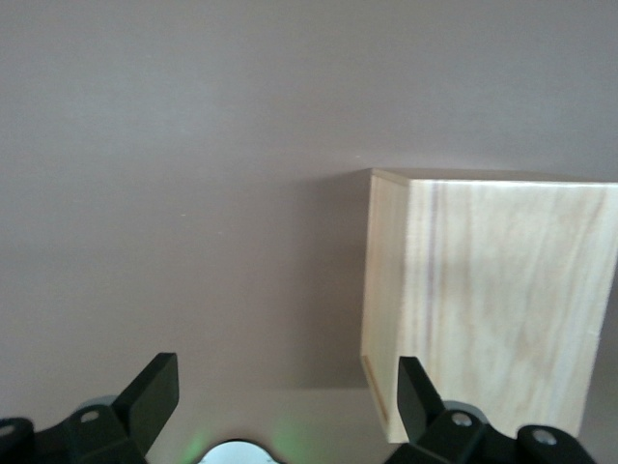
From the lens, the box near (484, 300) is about 446 millimeters away.
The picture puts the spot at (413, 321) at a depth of 449 millimeters.
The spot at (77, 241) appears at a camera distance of 621 millimeters.
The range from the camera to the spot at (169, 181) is 606 millimeters.
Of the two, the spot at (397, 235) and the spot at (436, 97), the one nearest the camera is the spot at (397, 235).
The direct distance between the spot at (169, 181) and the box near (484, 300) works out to 495 millimeters.
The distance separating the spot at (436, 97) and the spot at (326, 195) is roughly 236 millimeters.
